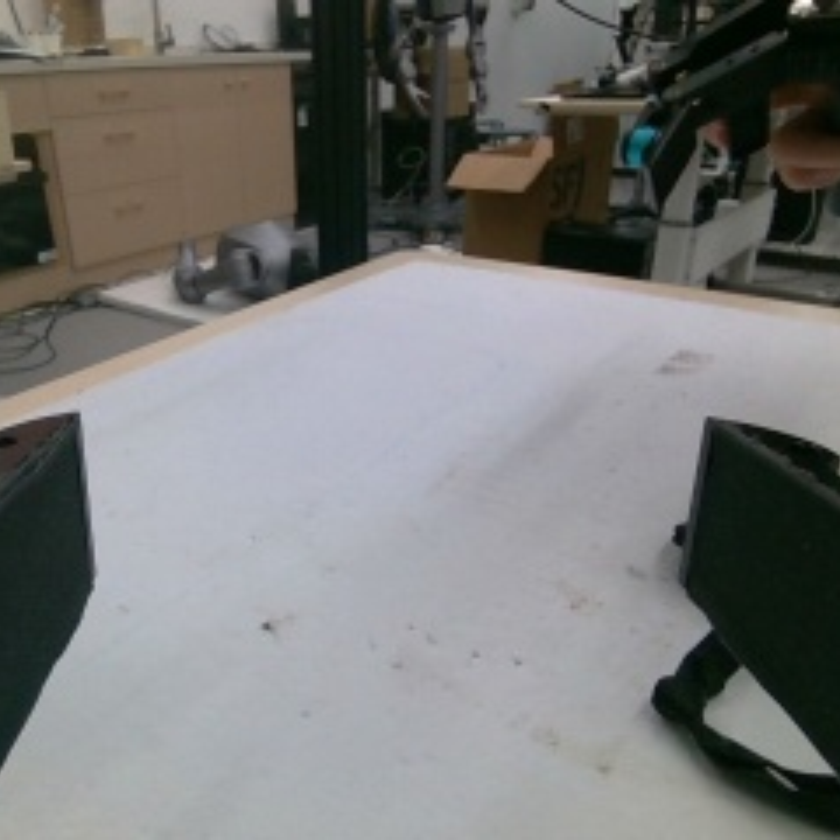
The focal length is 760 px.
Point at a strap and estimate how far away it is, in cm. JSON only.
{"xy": [810, 796], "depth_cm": 20.3}
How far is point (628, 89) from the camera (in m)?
2.061
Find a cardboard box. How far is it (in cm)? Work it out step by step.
Pixel: (505, 176)
Opposite edges: (467, 201), (547, 201)
Apparent size = 547 − 467 = 80 px
Real size ≈ 24.1 cm
Depth = focal length × real size / apparent size = 760 × 24.1 / 80 = 228.9 cm
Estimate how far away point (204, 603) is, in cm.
29.2
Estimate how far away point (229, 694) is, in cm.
25.0
